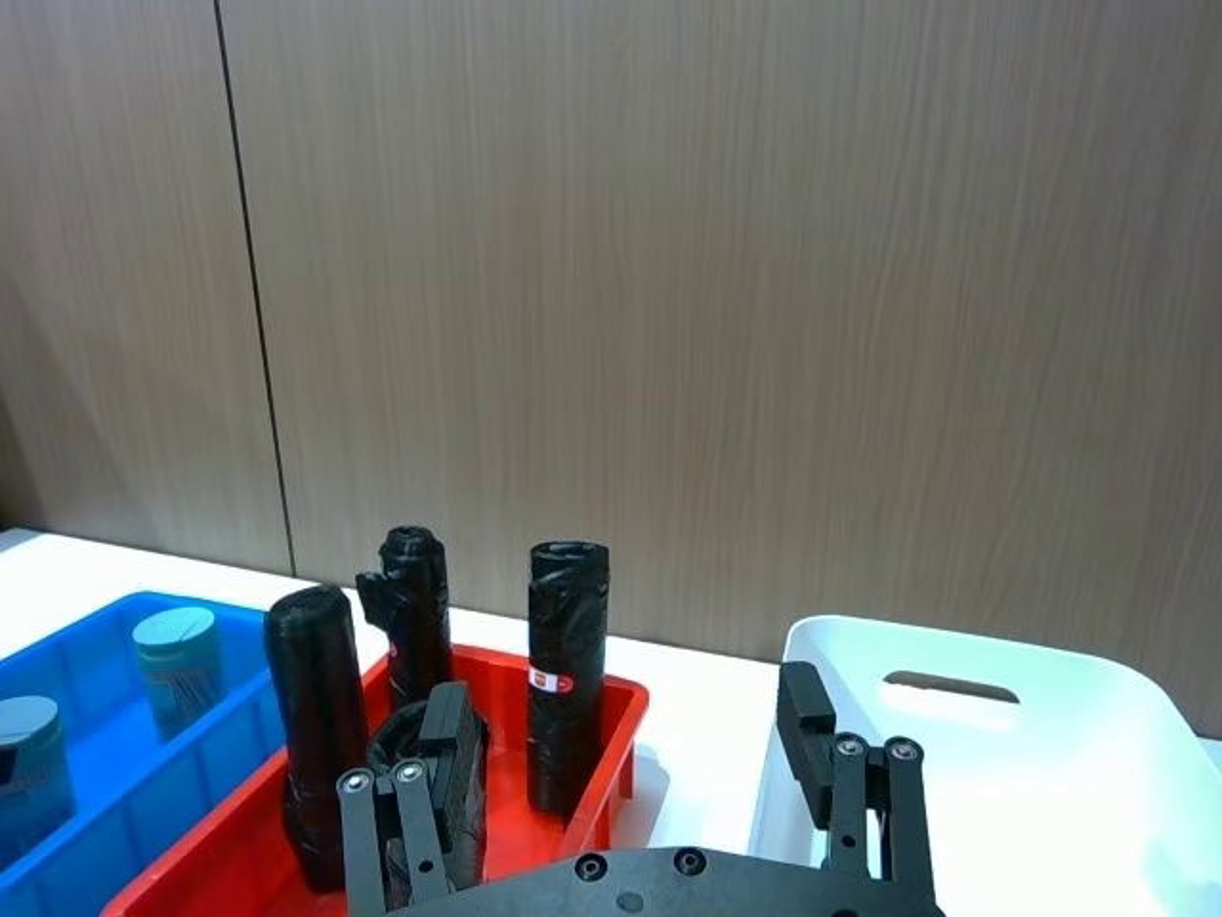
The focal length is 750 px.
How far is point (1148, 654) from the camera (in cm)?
53.0
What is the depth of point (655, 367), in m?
0.578
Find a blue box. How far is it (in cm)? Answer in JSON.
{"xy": [142, 788], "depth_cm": 38.4}
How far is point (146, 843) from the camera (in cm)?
39.5
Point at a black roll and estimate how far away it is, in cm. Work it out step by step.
Position in the image: (569, 574)
Opposite edges: (565, 816), (569, 541)
Apparent size = sqrt((569 - 565)**2 + (816 - 541)**2) = 275 px
Actual size ~ 16.5 cm
Depth = focal length * actual size / apparent size = 750 * 16.5 / 275 = 45.0 cm
